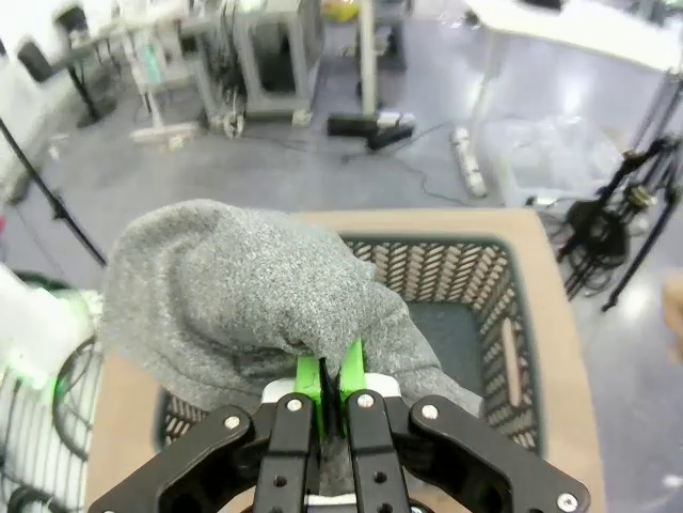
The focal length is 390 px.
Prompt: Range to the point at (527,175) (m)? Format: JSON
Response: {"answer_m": 1.77}

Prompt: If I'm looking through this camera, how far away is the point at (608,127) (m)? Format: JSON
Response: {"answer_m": 2.03}

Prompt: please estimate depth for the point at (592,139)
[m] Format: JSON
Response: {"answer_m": 1.79}

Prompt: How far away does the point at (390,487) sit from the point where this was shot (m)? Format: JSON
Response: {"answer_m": 0.07}

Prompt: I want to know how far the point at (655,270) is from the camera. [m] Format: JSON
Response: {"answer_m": 1.43}

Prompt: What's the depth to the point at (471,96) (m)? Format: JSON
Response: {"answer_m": 2.18}

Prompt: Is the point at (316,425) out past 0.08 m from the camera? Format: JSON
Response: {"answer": true}

